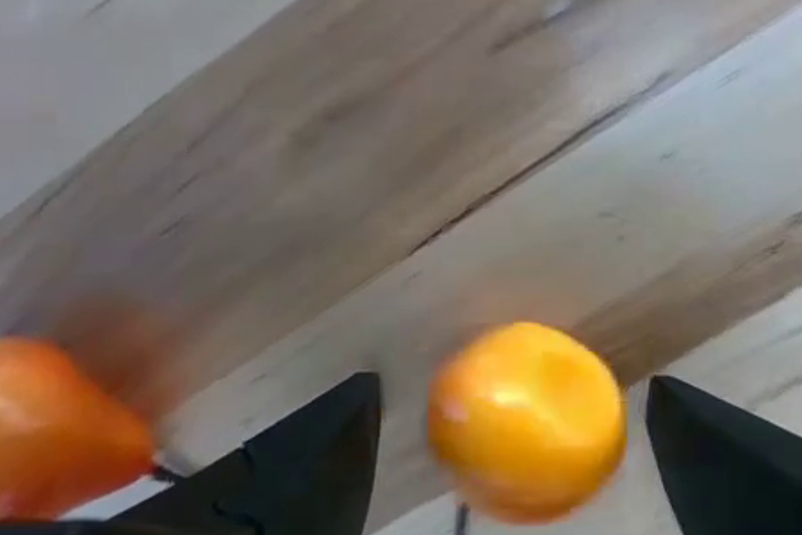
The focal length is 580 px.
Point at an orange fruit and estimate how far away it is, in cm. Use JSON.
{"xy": [524, 398], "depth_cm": 9.1}
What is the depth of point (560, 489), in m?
0.09
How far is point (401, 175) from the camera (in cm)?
9.9
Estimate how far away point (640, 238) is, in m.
0.10
